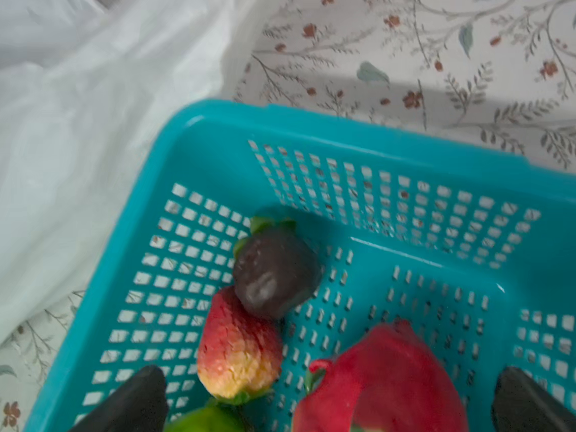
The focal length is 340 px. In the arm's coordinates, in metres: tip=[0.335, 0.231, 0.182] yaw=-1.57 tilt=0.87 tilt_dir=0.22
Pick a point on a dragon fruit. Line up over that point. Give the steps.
Dragon fruit: at (380, 423)
Going straight down, the gripper lands at: (373, 363)
Gap right in the picture ≈ 0.006 m
Gap up in the picture ≈ -0.020 m
Picture right, in the arm's axes = (cos(yaw), sin(yaw)) = (cos(-1.57), sin(-1.57)) = (0.001, -1.000)
Picture up, in the arm's axes = (-sin(yaw), cos(yaw)) = (1.000, 0.001)
Move = gap right · picture right + gap up · picture up = 0.006 · (0.001, -1.000) + (-0.020) · (1.000, 0.001) = (-0.020, -0.006) m
Target = tip + move = (0.335, 0.231) + (-0.020, -0.006) = (0.315, 0.225) m
Length of the move = √((-0.020)² + (-0.006)²) = 0.021 m
Lined up already (within 0.02 m)? 0.021 ≥ 0.02, so no
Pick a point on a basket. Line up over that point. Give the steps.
Basket: at (374, 133)
Going straight down, the gripper lands at: (373, 363)
Gap right in the picture ≈ 0.011 m
Gap up in the picture ≈ 0.103 m
Picture right, in the arm's axes = (cos(yaw), sin(yaw)) = (cos(-1.57), sin(-1.57)) = (0.001, -1.000)
Picture up, in the arm's axes = (-sin(yaw), cos(yaw)) = (1.000, 0.001)
Move = gap right · picture right + gap up · picture up = 0.011 · (0.001, -1.000) + 0.103 · (1.000, 0.001) = (0.103, -0.011) m
Target = tip + move = (0.335, 0.231) + (0.103, -0.011) = (0.438, 0.220) m
Length of the move = √(0.103² + (-0.011)²) = 0.104 m
Lined up already (within 0.02 m)? 0.104 ≥ 0.02, so no
